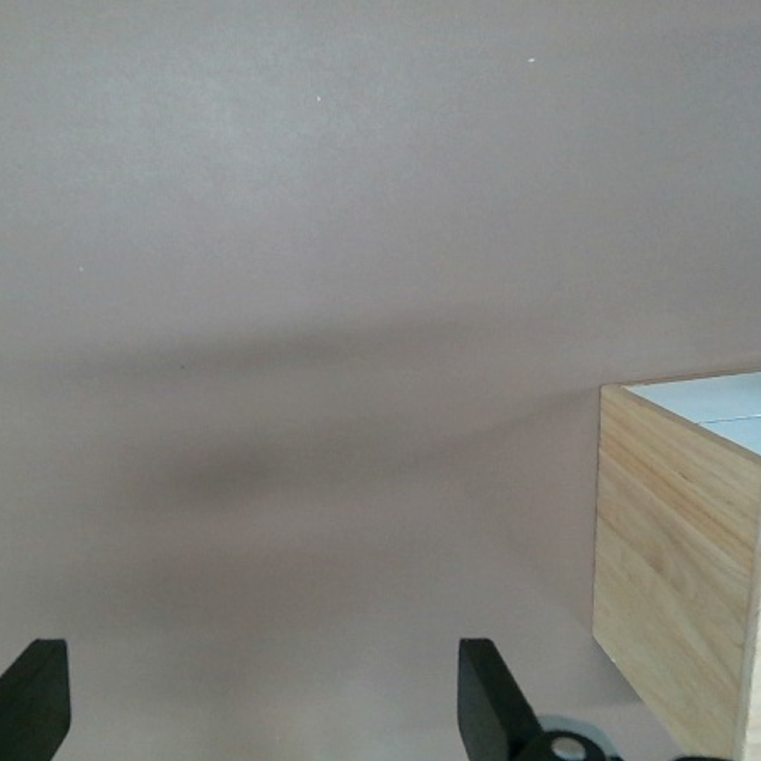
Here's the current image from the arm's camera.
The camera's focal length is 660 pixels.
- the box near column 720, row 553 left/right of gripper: Right.
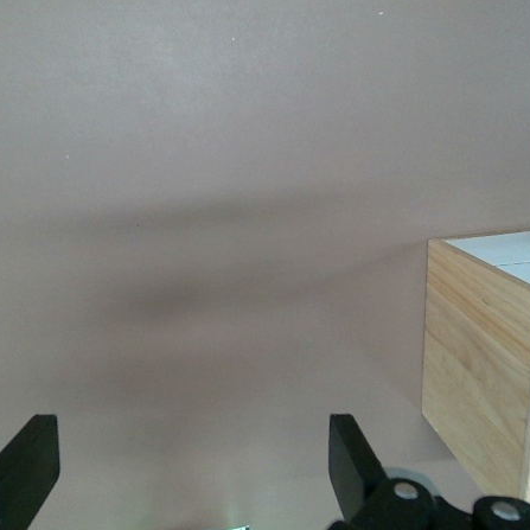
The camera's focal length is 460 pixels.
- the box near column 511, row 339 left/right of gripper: Right.
